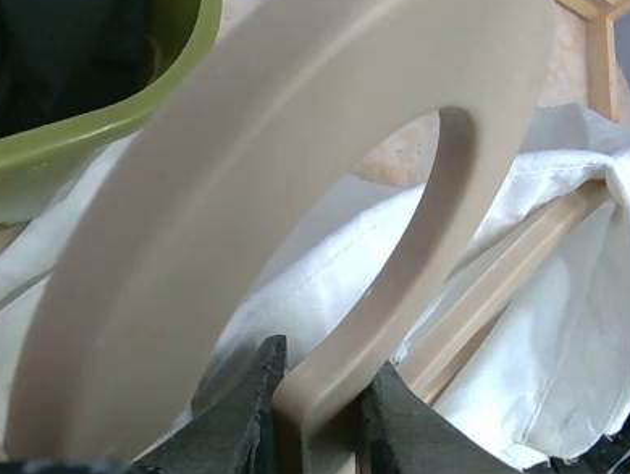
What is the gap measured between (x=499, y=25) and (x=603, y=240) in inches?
5.30

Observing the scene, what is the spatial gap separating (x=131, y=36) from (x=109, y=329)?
0.203 meters

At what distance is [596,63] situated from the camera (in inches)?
25.91

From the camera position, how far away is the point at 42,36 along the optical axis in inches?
7.99

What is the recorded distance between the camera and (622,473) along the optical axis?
51.4cm

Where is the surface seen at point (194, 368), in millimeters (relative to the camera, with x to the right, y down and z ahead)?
(-16, 17, 83)

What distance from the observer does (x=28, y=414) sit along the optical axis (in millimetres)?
71

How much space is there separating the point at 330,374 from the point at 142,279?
0.196 feet

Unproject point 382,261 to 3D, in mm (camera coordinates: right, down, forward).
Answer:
(18, 7, 167)

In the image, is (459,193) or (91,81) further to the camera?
(91,81)

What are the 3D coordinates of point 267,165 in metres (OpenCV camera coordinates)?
(-0.005, -0.007, 0.066)

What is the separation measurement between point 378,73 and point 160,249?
1.20 inches

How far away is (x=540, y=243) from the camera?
0.582 feet

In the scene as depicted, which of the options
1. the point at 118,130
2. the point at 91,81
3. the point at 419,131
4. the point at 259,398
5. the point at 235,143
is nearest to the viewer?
the point at 235,143

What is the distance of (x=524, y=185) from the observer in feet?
0.575

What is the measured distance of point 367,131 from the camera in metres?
0.077

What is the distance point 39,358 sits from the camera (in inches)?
2.67

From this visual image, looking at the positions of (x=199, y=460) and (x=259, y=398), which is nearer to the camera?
(x=199, y=460)

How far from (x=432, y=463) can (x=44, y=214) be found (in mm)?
314

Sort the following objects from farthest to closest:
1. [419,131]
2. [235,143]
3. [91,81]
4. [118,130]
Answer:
1. [419,131]
2. [91,81]
3. [118,130]
4. [235,143]

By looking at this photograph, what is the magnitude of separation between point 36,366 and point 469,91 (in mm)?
66

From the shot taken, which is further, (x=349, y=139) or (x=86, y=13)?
(x=86, y=13)

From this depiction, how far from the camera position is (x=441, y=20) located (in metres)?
0.072
